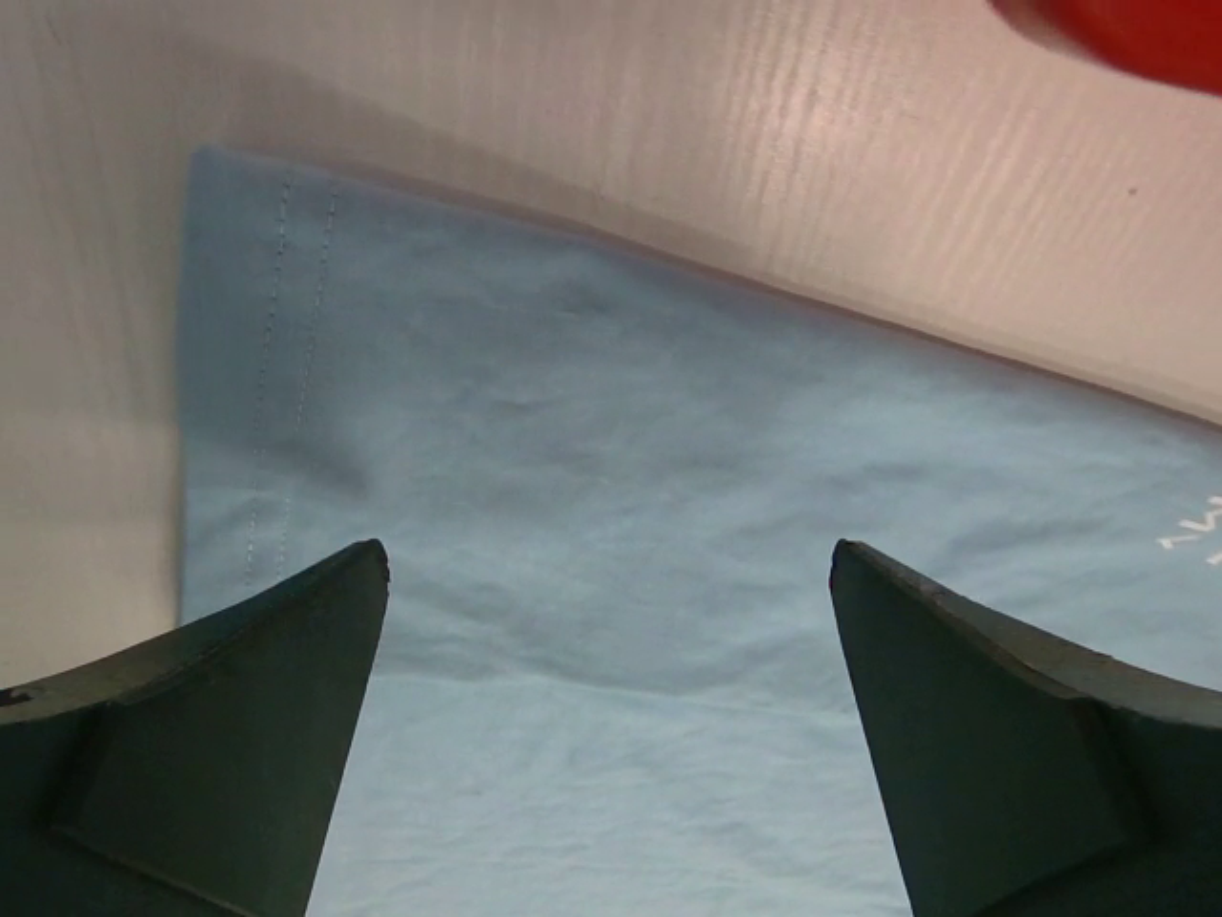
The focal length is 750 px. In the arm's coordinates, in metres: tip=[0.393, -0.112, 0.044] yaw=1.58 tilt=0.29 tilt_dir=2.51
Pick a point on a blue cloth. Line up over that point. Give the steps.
Blue cloth: pixel (608, 453)
Going straight down, the gripper lands at: (578, 469)
Error right in the image ≈ 0.007 m
Error up in the image ≈ 0.004 m
Image right, in the arm's axes = (cos(yaw), sin(yaw)) = (cos(1.58), sin(1.58)) = (-0.009, 1.000)
Image up, in the arm's axes = (-sin(yaw), cos(yaw)) = (-1.000, -0.009)
Move = error right × image right + error up × image up = 0.007 × (-0.009, 1.000) + 0.004 × (-1.000, -0.009) = (-0.004, 0.007) m
New position = tip + move = (0.393, -0.112) + (-0.004, 0.007) = (0.389, -0.105) m
Distance to move = √((-0.004)² + 0.007²) = 0.008 m
Lined up already (within 0.02 m)? 0.008 < 0.02, so yes
